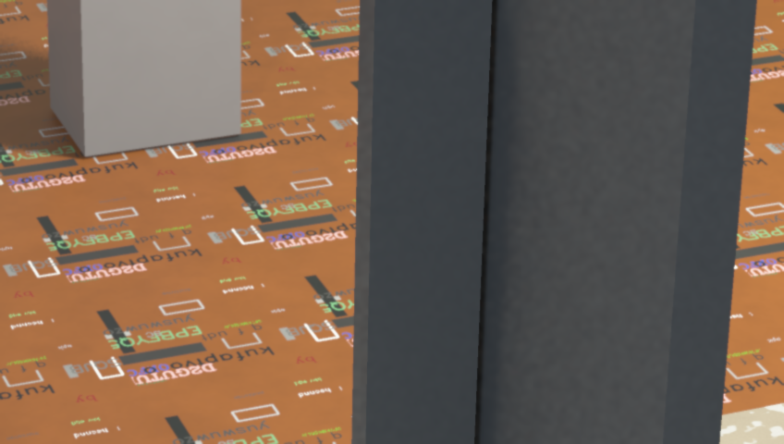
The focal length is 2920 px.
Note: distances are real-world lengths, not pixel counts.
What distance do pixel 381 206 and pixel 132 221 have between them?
236.2 cm

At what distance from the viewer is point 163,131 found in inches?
123.51

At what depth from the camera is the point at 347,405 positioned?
2666 millimetres

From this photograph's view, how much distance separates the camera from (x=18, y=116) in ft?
10.537

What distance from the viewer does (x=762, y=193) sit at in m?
3.079

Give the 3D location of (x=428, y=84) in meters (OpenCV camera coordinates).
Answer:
(0.008, -0.030, 0.629)

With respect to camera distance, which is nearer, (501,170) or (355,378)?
(501,170)

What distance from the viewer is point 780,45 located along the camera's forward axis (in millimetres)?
3434

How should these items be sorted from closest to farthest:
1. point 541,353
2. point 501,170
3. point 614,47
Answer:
point 614,47
point 541,353
point 501,170

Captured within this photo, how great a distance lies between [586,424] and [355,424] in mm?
232

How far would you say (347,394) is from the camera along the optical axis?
8.804ft

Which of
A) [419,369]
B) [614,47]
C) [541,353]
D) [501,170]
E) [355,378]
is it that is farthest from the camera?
[355,378]

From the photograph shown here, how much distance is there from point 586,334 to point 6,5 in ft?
10.048

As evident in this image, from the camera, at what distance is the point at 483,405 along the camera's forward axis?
26.05 inches

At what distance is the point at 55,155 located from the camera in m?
3.123

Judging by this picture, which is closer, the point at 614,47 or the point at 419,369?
the point at 614,47

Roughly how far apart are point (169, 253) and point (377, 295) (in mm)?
2286

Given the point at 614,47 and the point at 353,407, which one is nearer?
the point at 614,47

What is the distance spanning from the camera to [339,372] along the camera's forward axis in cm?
272.0

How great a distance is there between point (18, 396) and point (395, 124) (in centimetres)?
207.1

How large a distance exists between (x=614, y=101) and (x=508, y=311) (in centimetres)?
16.4

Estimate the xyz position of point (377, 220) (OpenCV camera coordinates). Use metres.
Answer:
(-0.003, 0.000, 0.643)

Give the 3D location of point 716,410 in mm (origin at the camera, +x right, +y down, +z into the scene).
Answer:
(45, 26, 402)
